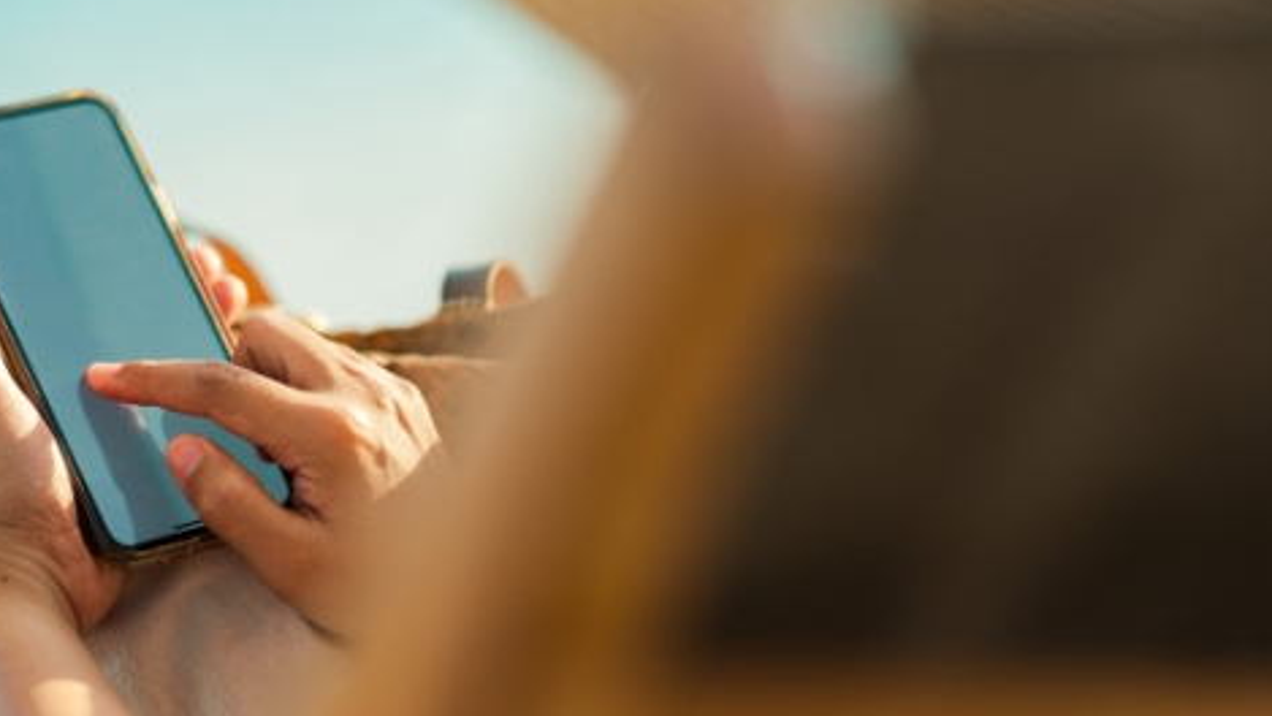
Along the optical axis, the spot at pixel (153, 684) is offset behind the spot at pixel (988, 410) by 37.2 cm.
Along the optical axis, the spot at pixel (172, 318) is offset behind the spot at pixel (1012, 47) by 46.6 cm.
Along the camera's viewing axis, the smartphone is 100.6 cm out.
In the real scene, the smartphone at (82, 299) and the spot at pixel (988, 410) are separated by 50.0 cm, point to point.
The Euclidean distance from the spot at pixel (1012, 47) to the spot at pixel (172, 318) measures 50.7 cm.
